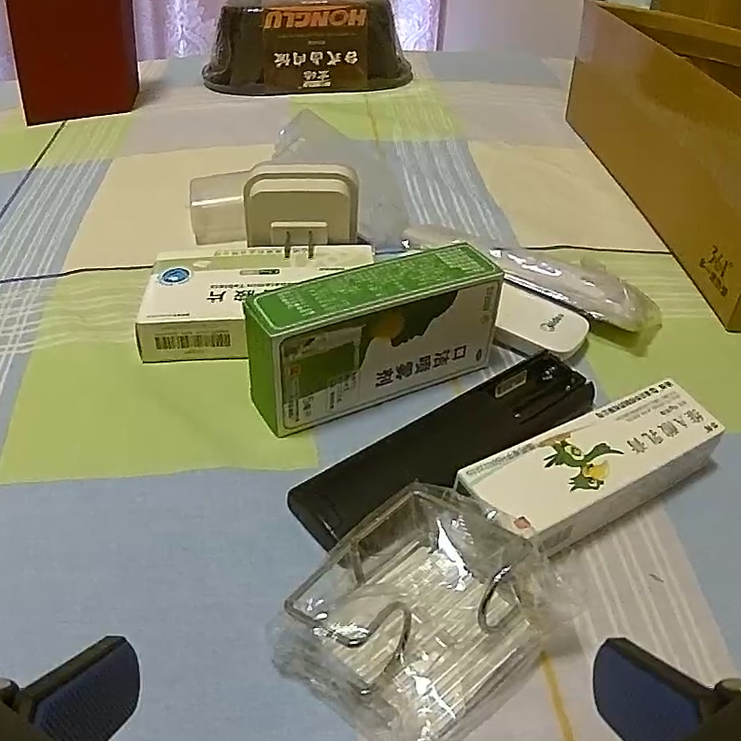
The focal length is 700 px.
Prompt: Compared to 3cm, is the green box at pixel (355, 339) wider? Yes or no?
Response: Yes

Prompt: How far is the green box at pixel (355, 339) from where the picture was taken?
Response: 11.0in or so.

